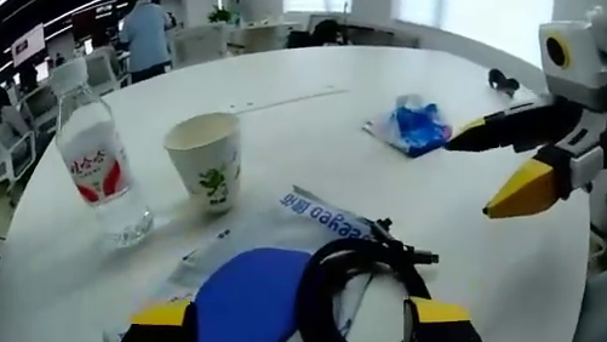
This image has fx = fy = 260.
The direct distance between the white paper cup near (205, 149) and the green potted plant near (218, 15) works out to 3696 mm.
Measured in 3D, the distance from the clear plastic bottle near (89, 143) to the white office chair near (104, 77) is 2348 mm.
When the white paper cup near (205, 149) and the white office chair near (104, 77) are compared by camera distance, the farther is the white office chair.
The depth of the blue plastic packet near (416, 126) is 357 mm.
